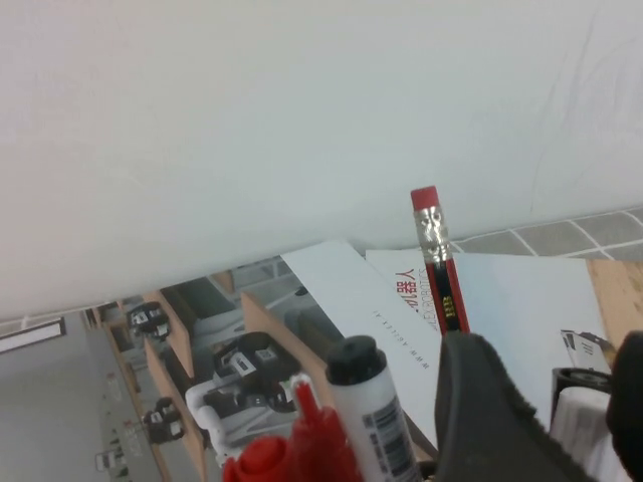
[INFO] the pen at (367, 402)–the red pencil at (440, 261) distance: 4.2 centimeters.
[INFO] camera-to-surface at (356, 463) distance: 15.8 centimeters.
[INFO] estimated depth of the pen at (367, 402): 15.3 centimeters.
[INFO] the red pencil at (440, 261) depth: 16.3 centimeters.
[INFO] camera depth of the surface at (504, 66): 39.2 centimeters.
